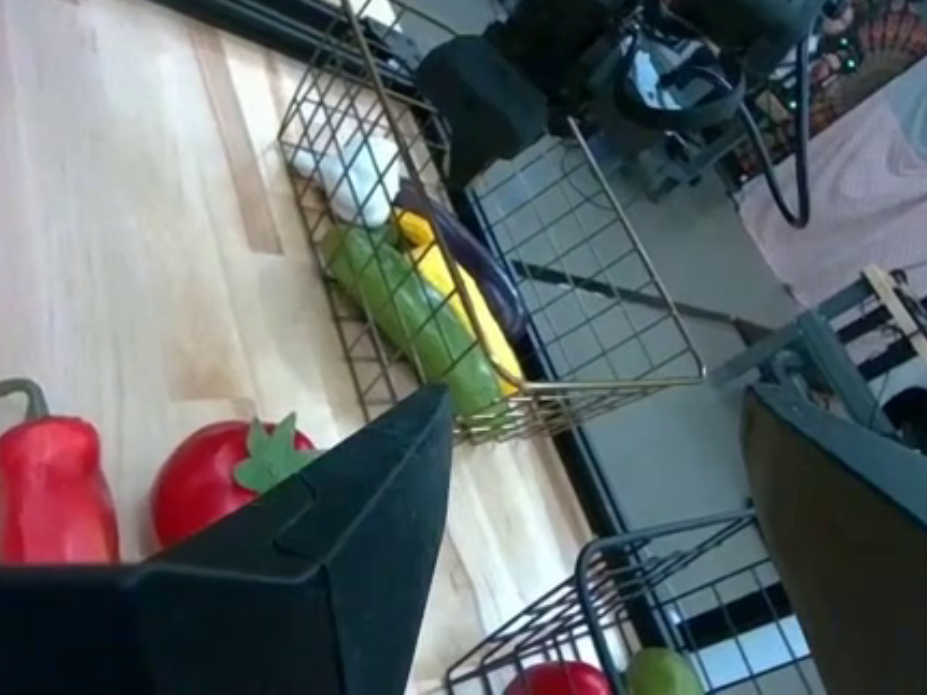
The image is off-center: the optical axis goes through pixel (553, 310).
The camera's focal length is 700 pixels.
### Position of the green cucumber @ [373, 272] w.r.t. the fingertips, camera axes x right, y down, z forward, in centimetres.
-11.5, -3.6, 31.2

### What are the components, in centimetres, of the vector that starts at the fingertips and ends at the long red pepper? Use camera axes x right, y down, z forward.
-17.9, 4.4, 12.5

